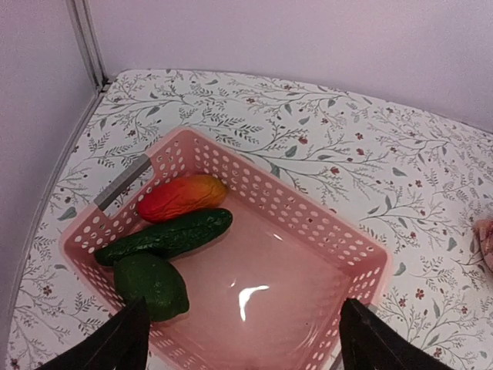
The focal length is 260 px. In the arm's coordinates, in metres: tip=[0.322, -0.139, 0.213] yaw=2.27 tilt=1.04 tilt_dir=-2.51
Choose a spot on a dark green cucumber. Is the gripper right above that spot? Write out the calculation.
Dark green cucumber: at (175, 237)
Where the gripper would land: (226, 329)
Error right in the picture ≈ -0.060 m
Error up in the picture ≈ 0.098 m
Picture right, in the arm's axes = (cos(yaw), sin(yaw)) = (cos(2.27), sin(2.27)) = (-0.644, 0.765)
Picture up, in the arm's axes = (-sin(yaw), cos(yaw)) = (-0.765, -0.644)
Move = error right × picture right + error up × picture up = -0.060 × (-0.644, 0.765) + 0.098 × (-0.765, -0.644) = (-0.036, -0.109) m
New position = tip + move = (0.322, -0.139) + (-0.036, -0.109) = (0.286, -0.248) m
Distance to move = √((-0.036)² + (-0.109)²) = 0.115 m
Lined up (within 0.02 m)? 0.115 ≥ 0.02, so no
